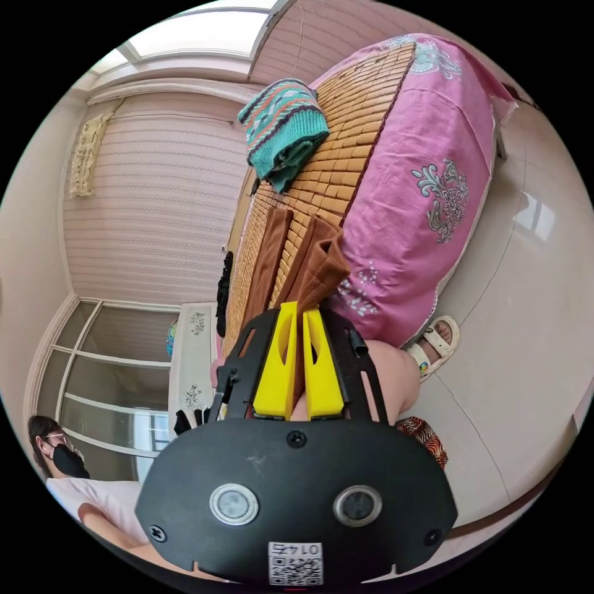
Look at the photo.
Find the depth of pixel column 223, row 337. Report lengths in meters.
1.37m
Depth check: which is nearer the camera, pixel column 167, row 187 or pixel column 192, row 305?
pixel column 167, row 187
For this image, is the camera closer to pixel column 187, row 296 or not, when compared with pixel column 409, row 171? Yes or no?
no
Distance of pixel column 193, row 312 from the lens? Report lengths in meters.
1.85m
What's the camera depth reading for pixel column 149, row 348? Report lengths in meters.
1.97m
